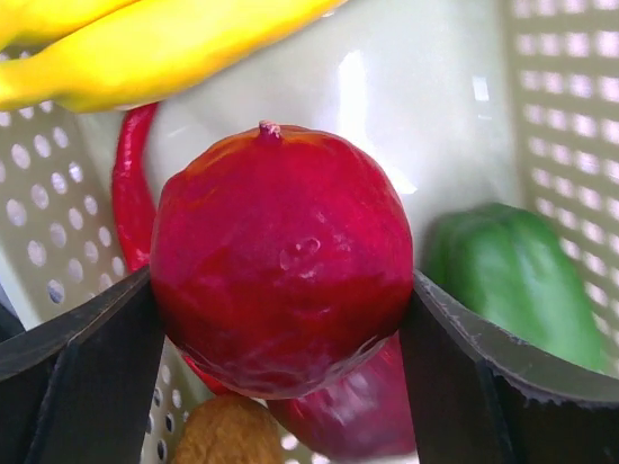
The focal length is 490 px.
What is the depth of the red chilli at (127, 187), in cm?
19.1
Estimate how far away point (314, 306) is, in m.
0.105
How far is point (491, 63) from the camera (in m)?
0.222
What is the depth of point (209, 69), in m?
0.181
